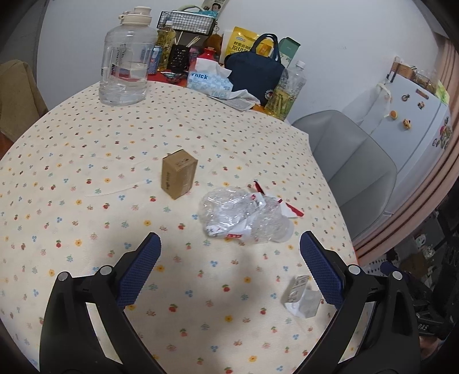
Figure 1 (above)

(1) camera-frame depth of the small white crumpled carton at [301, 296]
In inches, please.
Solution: 6.3
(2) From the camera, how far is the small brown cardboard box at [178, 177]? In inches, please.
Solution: 7.1
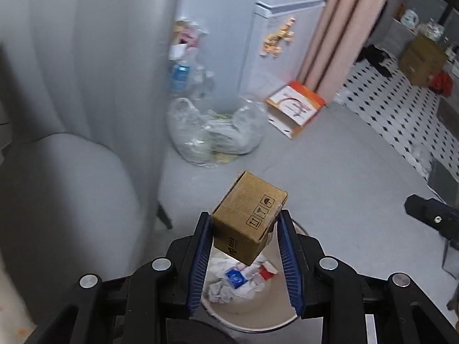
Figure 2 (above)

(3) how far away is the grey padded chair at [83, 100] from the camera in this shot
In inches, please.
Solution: 15.8
